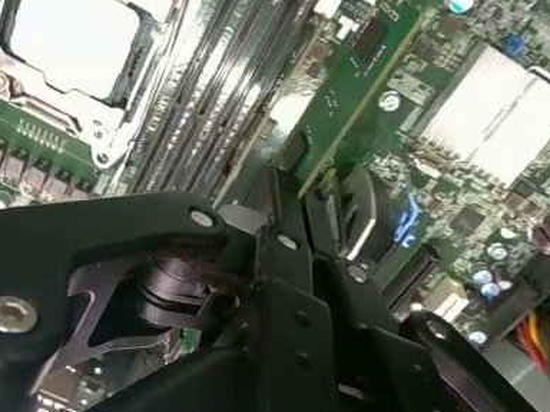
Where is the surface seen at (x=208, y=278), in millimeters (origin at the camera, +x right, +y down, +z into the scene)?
(-13, 15, 113)

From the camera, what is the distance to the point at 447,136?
22.6 centimetres

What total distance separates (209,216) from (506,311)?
0.619ft

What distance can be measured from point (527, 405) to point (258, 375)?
6.0 centimetres

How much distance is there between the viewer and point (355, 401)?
0.091m

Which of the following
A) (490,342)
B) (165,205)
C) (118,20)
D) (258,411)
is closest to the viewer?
(258,411)

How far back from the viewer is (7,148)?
9.79 inches

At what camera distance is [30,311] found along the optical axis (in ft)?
0.232

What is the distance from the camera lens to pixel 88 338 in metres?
0.096

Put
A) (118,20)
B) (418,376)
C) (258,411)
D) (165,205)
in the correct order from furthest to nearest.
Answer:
(118,20), (165,205), (418,376), (258,411)

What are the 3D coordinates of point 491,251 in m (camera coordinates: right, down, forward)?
(0.098, 0.021, 0.261)

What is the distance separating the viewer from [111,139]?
9.50 inches

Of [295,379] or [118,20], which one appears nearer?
[295,379]

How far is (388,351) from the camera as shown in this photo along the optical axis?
0.319 ft

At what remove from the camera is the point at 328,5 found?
0.197 meters

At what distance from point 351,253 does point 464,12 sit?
0.102 metres

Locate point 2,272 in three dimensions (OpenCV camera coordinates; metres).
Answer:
(-0.037, 0.009, 0.074)

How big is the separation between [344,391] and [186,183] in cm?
17.0

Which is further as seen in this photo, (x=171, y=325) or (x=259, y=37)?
(x=259, y=37)

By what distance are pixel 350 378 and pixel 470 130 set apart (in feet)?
0.492

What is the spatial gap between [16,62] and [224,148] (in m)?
0.090

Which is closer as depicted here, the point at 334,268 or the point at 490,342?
the point at 334,268

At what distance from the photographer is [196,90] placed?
23.1 centimetres
